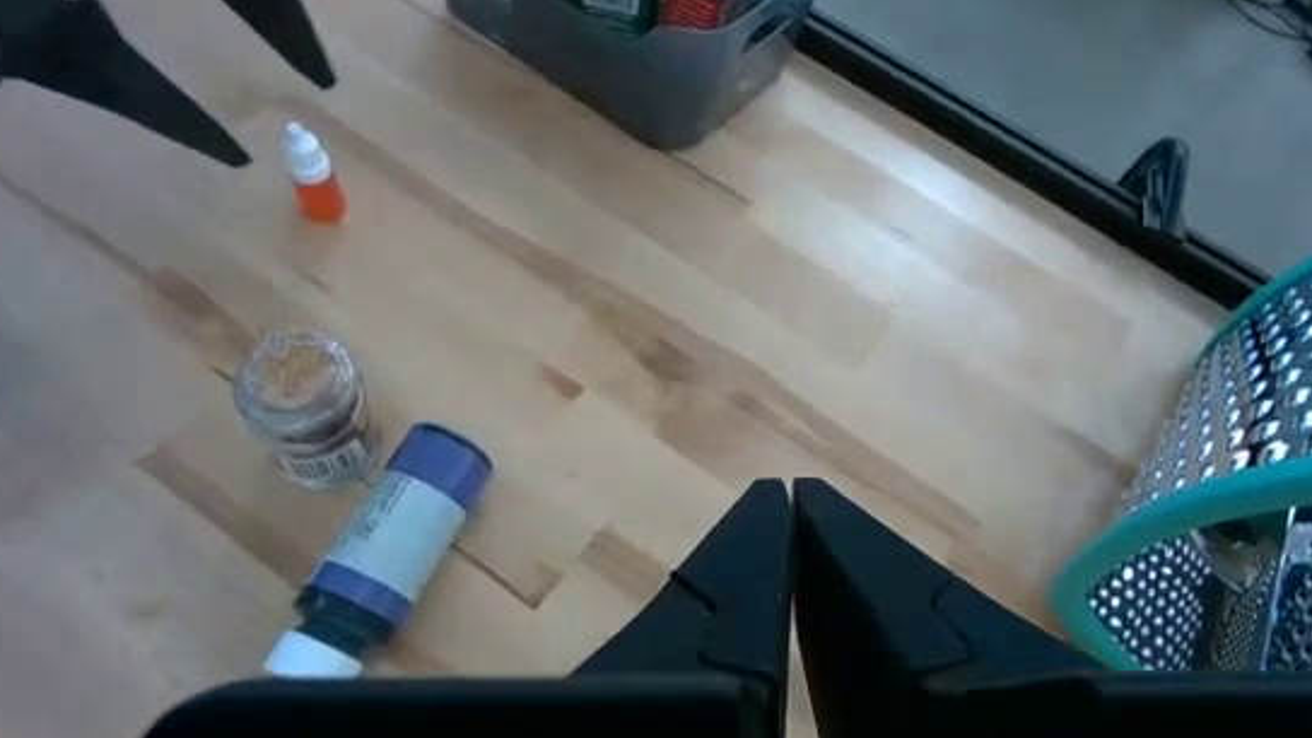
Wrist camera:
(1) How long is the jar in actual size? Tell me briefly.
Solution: Maybe 6.1 cm.
